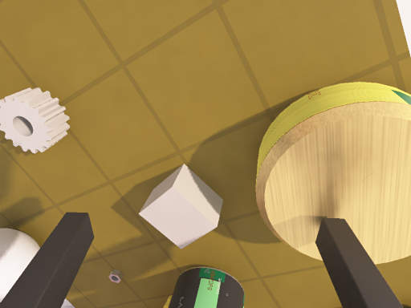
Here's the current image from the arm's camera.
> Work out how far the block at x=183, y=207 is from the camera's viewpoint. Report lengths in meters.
0.154
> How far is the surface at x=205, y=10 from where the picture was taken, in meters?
0.127
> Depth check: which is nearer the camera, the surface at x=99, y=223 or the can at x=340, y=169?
can at x=340, y=169
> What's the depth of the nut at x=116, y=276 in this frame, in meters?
0.231
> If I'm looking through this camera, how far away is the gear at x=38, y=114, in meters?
0.152
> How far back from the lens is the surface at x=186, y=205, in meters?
0.153
